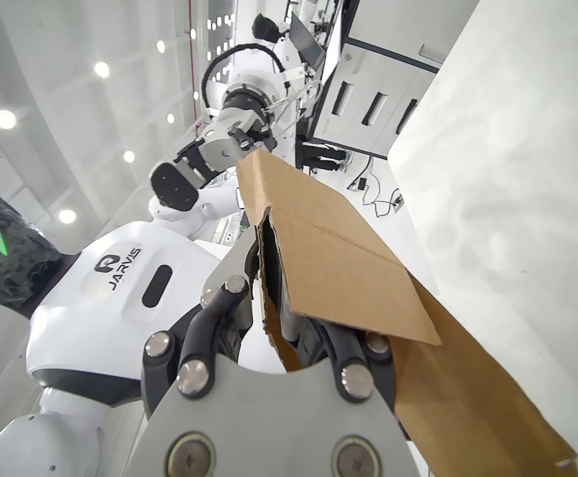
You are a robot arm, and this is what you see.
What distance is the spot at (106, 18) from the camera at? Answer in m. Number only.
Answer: 3.309
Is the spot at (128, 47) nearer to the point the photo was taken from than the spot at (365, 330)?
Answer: No.
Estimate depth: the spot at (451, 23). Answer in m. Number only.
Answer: 0.554
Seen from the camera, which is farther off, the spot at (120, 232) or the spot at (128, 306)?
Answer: spot at (120, 232)
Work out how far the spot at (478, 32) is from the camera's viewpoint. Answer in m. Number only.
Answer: 0.361
